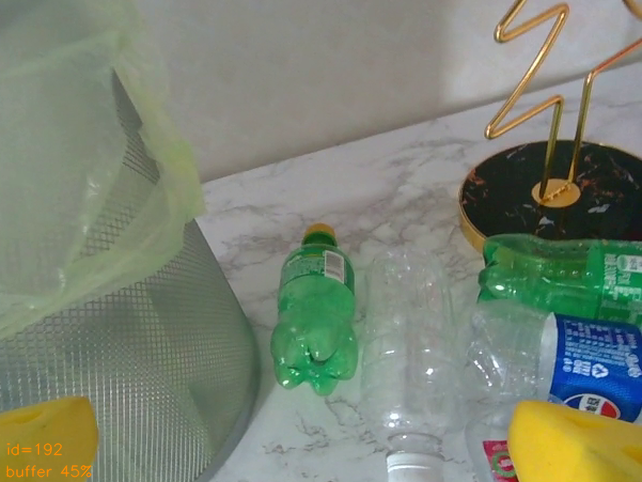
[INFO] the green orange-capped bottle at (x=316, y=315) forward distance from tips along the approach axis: 18.4 centimeters
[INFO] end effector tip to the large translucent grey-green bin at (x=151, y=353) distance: 14.8 centimeters
